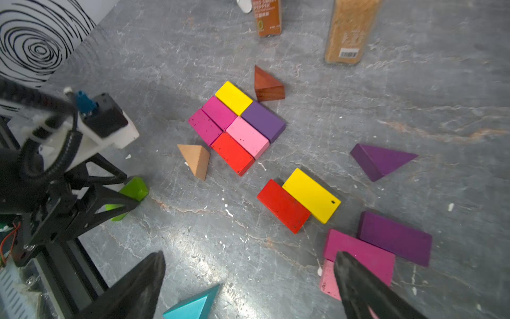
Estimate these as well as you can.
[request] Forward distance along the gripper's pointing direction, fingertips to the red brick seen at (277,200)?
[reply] 110 mm.
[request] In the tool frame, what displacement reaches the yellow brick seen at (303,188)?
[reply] 63 mm right, 37 mm down, 114 mm forward.
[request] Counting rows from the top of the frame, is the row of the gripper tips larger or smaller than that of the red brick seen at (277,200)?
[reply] Larger.
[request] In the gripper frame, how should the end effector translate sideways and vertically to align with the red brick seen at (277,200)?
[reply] 31 mm right, 50 mm down.
